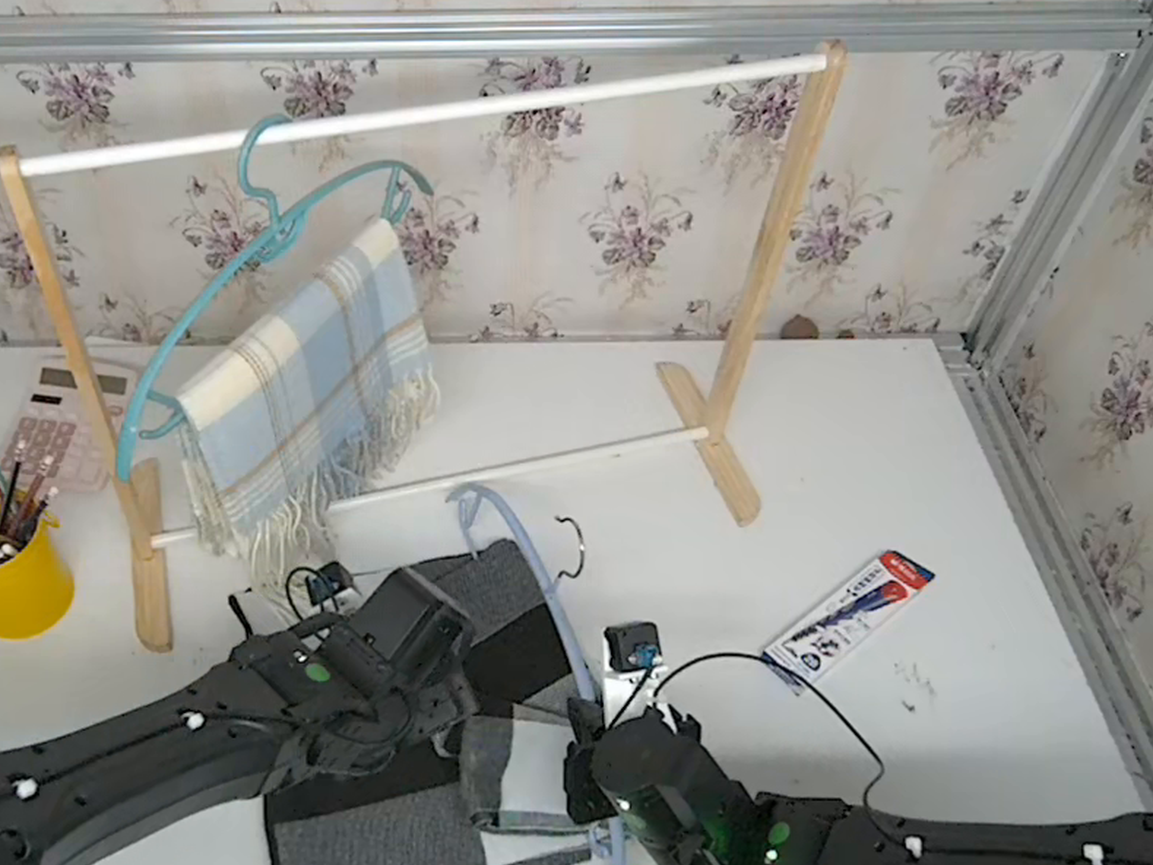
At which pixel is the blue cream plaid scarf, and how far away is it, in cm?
(320, 411), 91.5 cm
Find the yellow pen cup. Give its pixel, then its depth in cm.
(25, 593), 92.6 cm
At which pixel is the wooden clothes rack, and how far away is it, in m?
(718, 436), 1.129 m
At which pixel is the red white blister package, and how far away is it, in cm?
(892, 580), 101.0 cm
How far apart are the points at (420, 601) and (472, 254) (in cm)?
59.8
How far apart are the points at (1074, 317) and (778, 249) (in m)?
0.43
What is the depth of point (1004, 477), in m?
1.13
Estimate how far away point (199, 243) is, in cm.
117.0
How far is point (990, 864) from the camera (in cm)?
52.8
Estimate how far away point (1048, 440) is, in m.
1.18
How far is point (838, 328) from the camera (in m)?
1.27
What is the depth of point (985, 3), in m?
0.98
